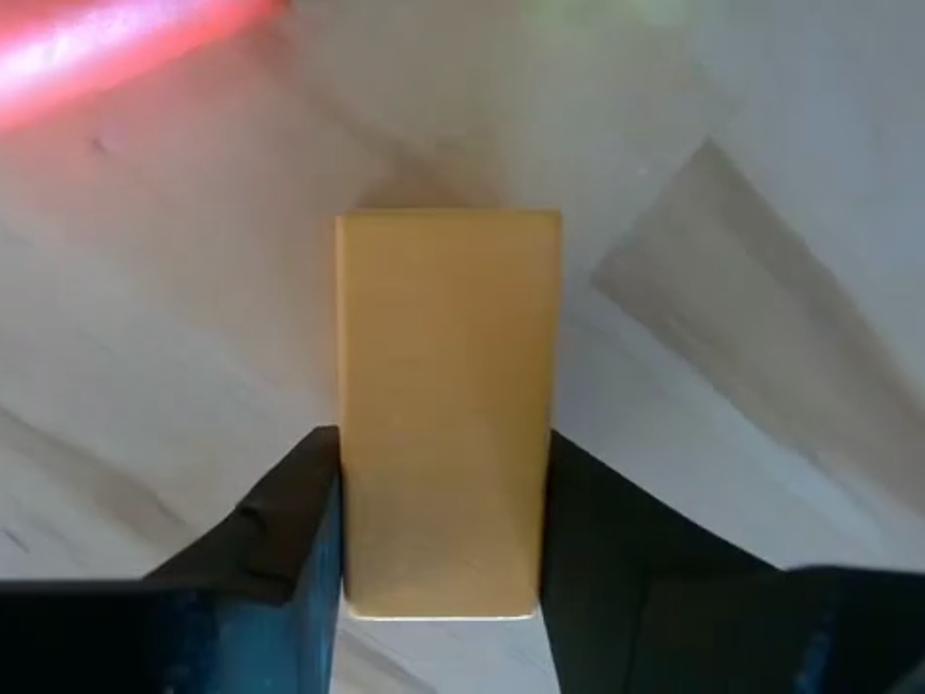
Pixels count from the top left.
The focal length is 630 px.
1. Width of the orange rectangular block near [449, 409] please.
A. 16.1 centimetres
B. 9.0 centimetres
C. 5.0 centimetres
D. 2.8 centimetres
D
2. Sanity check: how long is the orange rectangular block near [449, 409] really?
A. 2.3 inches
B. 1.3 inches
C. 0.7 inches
A
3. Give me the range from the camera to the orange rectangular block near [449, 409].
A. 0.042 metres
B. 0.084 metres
B
